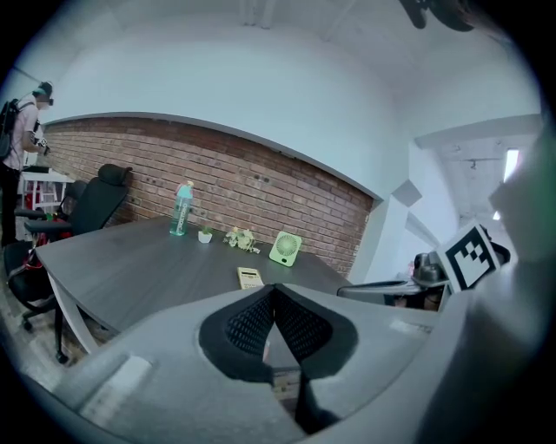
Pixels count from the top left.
Looking at the spot at pixel (373,216) and the spot at pixel (343,124), the camera sits closer to the spot at pixel (343,124).
For the spot at pixel (393,232) versus the spot at pixel (228,137), closer to the camera is the spot at pixel (228,137).
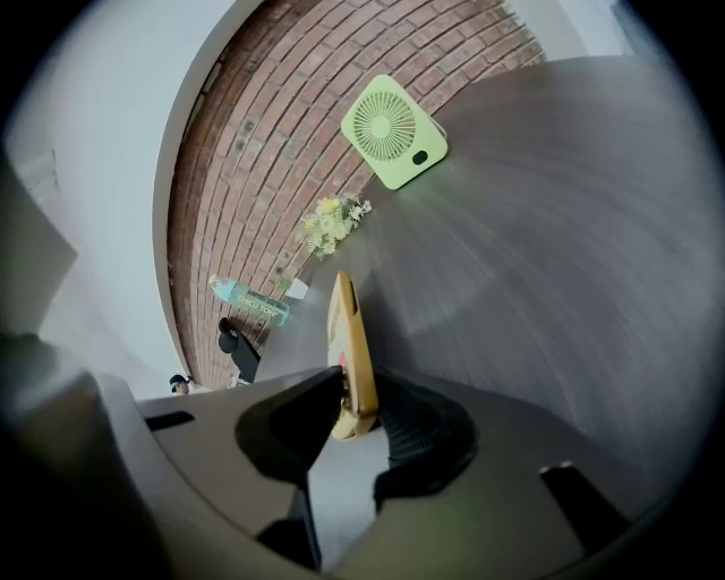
Looking at the spot at pixel (404,250) and the spot at pixel (517,267), the camera sits closer to the spot at pixel (517,267).
For the spot at pixel (214,279) versus the spot at pixel (441,220), closer to the camera is the spot at pixel (441,220).
